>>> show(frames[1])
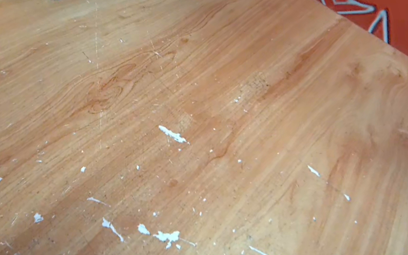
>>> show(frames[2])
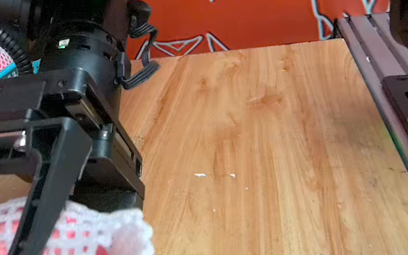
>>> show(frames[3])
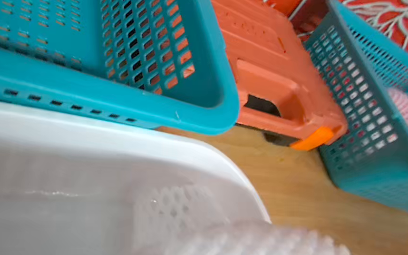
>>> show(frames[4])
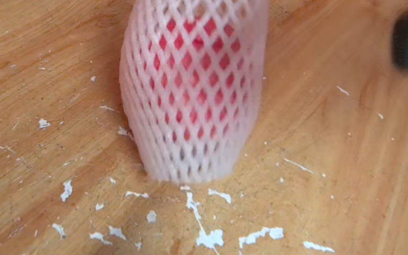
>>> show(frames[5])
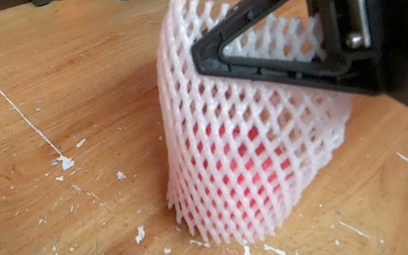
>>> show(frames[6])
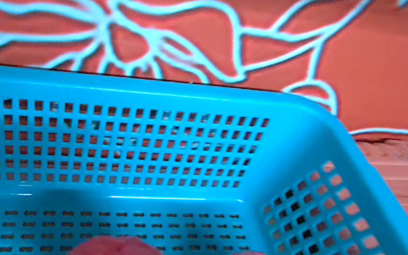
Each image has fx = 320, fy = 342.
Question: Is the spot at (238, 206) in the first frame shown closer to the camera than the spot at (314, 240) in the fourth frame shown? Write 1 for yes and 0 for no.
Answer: 0

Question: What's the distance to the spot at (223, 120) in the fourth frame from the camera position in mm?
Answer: 169 millimeters

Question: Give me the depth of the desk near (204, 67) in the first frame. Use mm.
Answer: 376 millimeters

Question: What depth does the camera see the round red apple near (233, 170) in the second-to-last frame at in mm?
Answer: 192 millimeters

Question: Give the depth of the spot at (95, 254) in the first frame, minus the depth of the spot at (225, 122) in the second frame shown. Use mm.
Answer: -199 millimeters

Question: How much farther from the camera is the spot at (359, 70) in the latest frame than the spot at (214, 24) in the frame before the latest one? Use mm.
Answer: 148 millimeters

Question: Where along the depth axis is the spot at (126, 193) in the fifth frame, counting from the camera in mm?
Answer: 233 millimeters

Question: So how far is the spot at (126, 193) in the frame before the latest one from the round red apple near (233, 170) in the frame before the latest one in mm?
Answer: 86 millimeters

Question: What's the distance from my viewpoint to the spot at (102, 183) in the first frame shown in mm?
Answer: 254 millimeters

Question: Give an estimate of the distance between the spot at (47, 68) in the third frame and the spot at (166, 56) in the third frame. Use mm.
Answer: 114 millimeters

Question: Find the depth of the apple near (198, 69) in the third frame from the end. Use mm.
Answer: 156 millimeters

